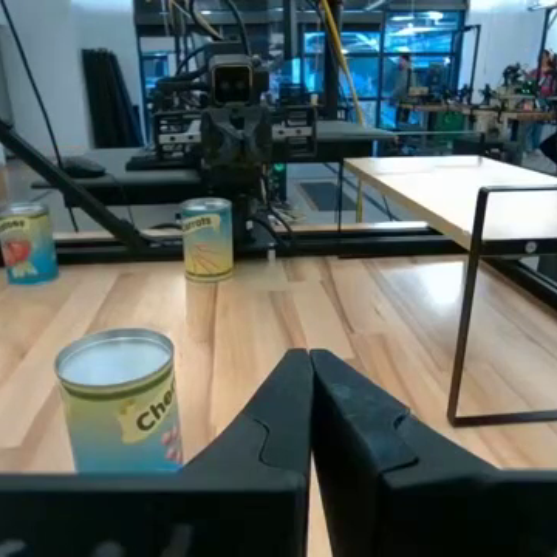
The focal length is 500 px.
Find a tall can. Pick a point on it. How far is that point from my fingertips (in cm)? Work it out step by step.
Where the fingertips would meet: at (313, 368), depth ≈ 10.9 cm
Tall can: at (27, 242), depth ≈ 64.4 cm
Forward = object depth − fingertip depth = 64.4 − 10.9 = 53.5 cm
Right of the fingertips ≈ -31.8 cm
Down from the fingertips ≈ -7.1 cm
Straight-line distance = √(forward² + right² + down²) = √(53.5² + (-31.8)² + (-7.1)²) = 62.6 cm
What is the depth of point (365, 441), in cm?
6.6
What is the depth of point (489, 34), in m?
4.25
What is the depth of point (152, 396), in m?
0.27
